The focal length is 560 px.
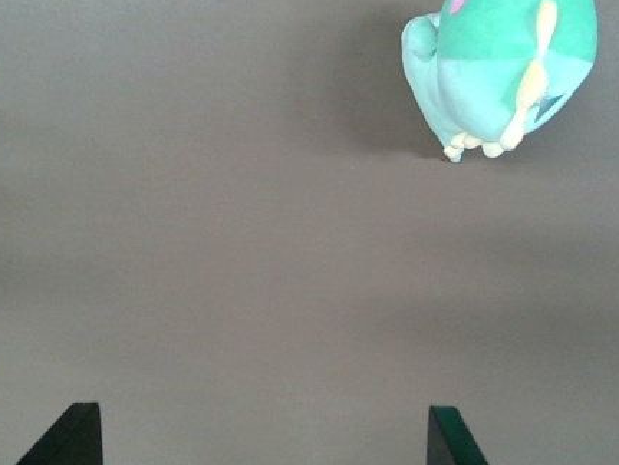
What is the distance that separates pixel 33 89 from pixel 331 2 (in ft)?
0.978

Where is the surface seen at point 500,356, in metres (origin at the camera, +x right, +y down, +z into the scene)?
(0.202, 0.131, 0.592)

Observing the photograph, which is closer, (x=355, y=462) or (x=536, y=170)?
(x=536, y=170)

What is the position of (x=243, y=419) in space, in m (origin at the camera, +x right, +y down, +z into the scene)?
(-0.073, 0.208, 0.620)

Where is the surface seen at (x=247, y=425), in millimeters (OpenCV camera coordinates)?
(-69, 215, 622)

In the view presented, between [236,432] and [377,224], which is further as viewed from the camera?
[236,432]

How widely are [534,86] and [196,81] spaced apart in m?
0.314

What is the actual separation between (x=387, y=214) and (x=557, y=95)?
23.2 cm

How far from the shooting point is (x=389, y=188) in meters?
0.548

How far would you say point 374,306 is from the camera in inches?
22.88

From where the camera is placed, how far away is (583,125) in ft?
1.730

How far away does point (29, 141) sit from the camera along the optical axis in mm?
546

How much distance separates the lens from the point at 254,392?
24.06 inches

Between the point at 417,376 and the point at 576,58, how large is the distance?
1.217 ft

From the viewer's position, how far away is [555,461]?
62.1cm

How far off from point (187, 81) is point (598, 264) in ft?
1.467

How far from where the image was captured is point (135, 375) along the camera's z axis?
23.99 inches

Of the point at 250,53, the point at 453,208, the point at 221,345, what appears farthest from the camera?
the point at 221,345

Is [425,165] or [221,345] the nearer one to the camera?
[425,165]

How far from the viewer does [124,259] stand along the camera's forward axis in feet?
1.886

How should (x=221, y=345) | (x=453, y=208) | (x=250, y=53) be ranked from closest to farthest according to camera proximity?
(x=250, y=53)
(x=453, y=208)
(x=221, y=345)

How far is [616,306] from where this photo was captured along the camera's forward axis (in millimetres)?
573

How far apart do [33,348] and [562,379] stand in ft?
1.875
